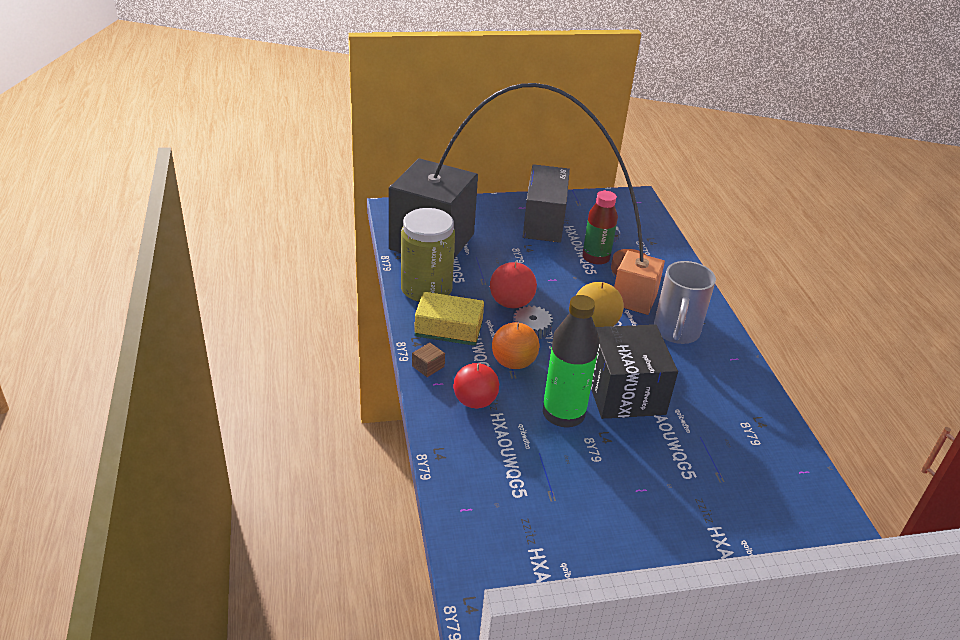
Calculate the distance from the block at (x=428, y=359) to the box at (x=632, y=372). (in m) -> 0.27 meters
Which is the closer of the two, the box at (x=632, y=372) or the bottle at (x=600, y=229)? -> the box
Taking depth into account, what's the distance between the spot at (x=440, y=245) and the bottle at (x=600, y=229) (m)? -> 0.28 meters
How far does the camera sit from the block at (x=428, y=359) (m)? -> 1.19 meters
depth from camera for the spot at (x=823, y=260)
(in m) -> 2.89 meters
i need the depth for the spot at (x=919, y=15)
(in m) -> 3.35 meters
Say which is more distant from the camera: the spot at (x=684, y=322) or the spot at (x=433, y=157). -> the spot at (x=433, y=157)
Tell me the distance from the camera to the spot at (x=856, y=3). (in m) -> 3.37 meters
